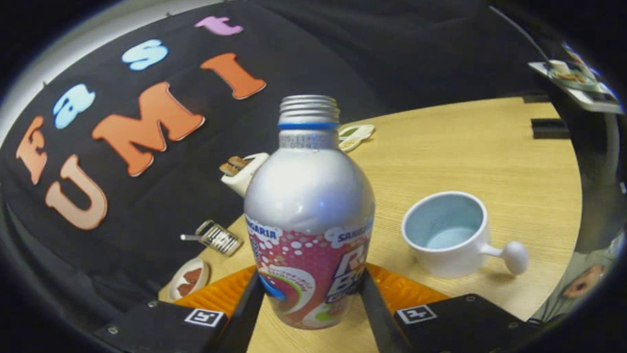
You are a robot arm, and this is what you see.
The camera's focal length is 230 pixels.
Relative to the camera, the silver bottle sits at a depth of 3.4 in.
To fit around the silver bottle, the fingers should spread 2.2 in.
